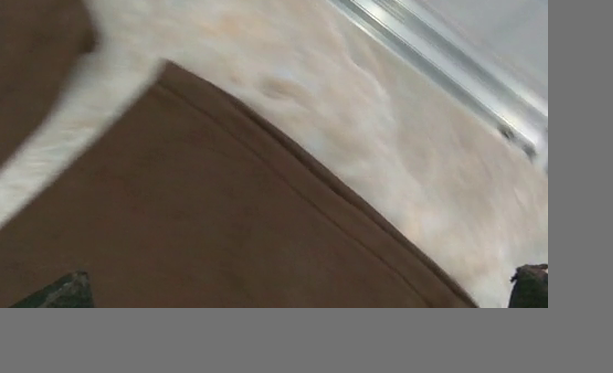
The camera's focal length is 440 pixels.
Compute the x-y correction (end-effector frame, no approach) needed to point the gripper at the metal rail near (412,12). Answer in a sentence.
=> Pointing the fingers straight at the metal rail near (412,12) calls for a shift of 7.8 centimetres right and 1.9 centimetres up.
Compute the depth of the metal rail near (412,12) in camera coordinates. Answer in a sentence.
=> Looking through the camera, the metal rail near (412,12) is about 29.3 centimetres away.
